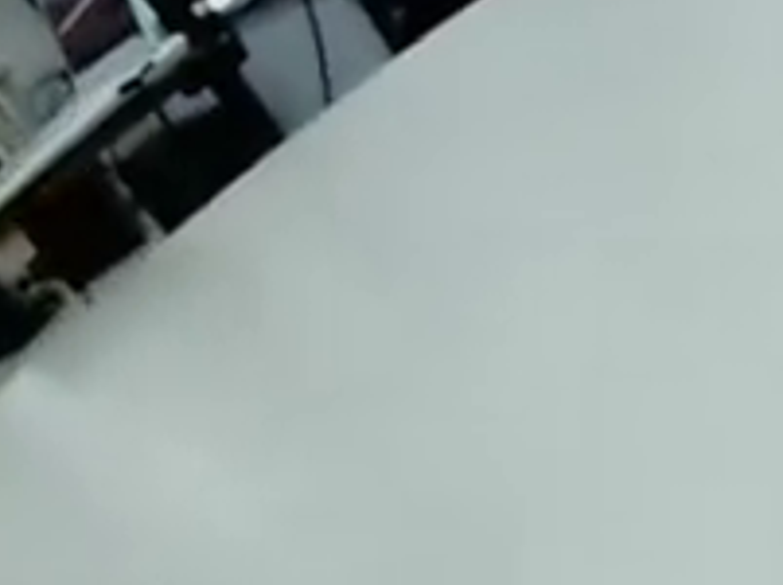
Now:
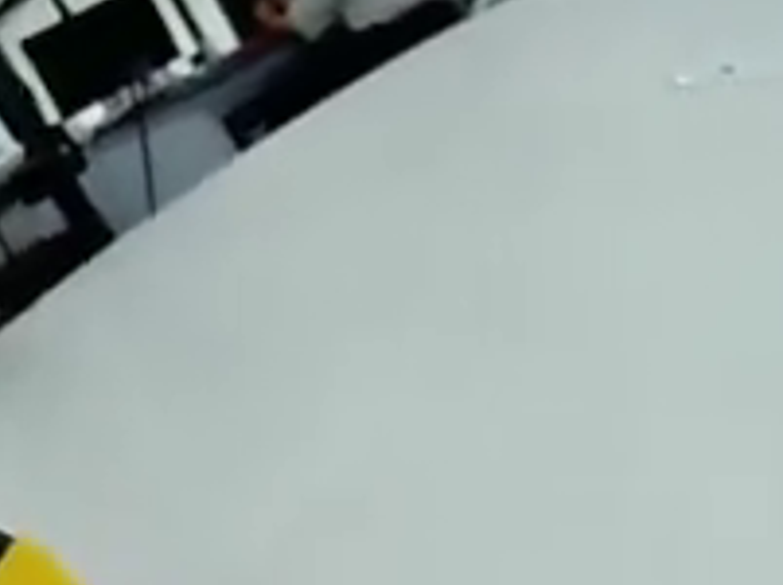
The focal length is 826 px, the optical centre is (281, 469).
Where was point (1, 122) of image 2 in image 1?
[152, 10]
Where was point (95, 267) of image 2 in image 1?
[270, 160]
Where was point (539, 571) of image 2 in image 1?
out of view
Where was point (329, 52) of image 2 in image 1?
out of view
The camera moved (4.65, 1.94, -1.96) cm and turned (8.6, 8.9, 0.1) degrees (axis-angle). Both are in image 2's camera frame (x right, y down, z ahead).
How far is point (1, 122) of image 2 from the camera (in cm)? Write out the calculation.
Same point in image 1: (152, 10)
Lens distortion: too large to triangulate
Depth ≈ 63.9 cm
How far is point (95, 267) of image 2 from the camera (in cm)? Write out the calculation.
Same point in image 1: (270, 160)
Lens distortion: too large to triangulate
Depth ≈ 65.0 cm
